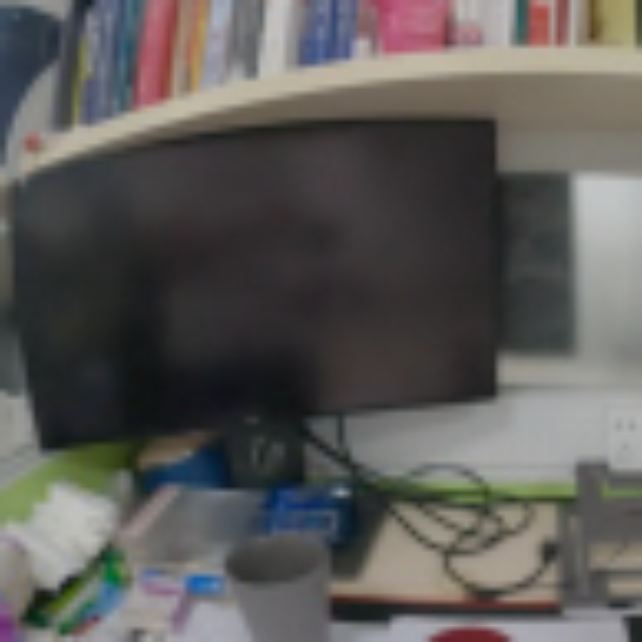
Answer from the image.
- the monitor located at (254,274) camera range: 61.1 cm
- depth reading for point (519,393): 66.0 cm
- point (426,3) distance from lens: 47.7 cm
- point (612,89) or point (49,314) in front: point (612,89)
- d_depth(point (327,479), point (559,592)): 28.3 cm
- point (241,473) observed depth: 71.6 cm
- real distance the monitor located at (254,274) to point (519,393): 33.9 cm
